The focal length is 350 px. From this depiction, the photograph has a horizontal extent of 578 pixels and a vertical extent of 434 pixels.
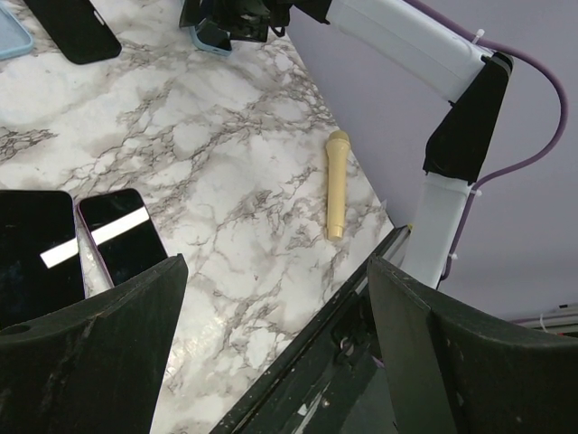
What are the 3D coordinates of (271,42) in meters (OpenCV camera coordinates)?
(-0.042, -0.370, 0.730)

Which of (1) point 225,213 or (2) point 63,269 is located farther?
(1) point 225,213

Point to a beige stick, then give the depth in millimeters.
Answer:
[336,185], 675 millimeters

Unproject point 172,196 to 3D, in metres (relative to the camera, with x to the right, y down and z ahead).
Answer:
(-0.156, -0.032, 0.464)

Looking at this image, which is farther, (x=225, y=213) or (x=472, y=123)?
(x=225, y=213)

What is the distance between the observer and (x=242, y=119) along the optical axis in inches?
23.56

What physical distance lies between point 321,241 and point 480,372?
1.870ft

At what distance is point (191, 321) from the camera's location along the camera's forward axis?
427 millimetres

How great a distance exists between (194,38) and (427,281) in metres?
0.527

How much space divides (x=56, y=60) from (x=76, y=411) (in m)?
0.475

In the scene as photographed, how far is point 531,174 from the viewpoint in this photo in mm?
664

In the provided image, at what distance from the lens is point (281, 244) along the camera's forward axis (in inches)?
22.29

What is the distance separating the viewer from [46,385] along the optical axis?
6.6 cm

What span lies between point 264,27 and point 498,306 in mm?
769

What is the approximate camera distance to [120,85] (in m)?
0.465

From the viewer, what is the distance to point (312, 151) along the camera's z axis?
2.310 feet

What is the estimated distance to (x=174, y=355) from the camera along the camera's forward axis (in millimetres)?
400

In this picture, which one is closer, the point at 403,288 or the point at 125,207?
the point at 403,288
